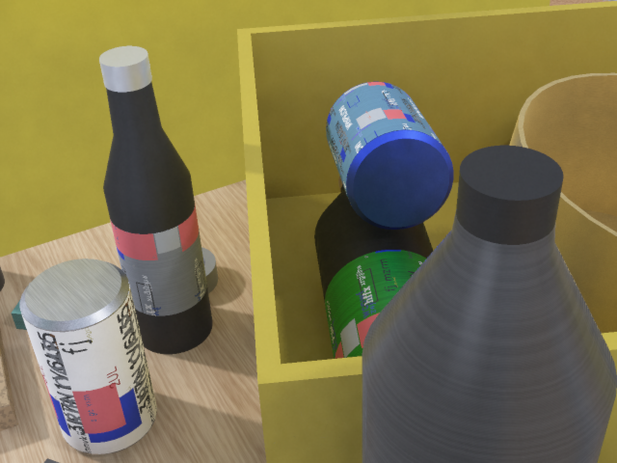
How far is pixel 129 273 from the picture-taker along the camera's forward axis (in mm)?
582

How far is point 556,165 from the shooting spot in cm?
24.3

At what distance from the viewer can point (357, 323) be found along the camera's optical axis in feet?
1.722

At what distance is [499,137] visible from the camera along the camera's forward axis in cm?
76.1

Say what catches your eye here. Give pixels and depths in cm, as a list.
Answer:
- bottle (152, 211): 54.3 cm
- can (388, 156): 53.9 cm

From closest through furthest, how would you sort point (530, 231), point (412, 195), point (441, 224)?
point (530, 231)
point (412, 195)
point (441, 224)

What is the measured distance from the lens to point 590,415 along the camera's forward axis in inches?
10.25

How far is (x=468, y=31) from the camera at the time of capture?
69.5 centimetres

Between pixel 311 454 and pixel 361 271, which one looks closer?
pixel 311 454

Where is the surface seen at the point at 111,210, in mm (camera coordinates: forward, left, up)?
(554, 134, 14)

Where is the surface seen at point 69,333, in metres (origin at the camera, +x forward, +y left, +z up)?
(0.477, 0.139, -0.059)

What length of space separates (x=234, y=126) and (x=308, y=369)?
0.768 m

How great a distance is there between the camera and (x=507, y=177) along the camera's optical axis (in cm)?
23.9

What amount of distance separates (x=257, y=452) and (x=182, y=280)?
132 mm

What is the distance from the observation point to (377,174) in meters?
0.544

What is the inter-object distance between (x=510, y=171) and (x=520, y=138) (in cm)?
23.2

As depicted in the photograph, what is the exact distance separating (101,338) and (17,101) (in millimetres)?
548

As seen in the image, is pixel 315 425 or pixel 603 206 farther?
pixel 603 206
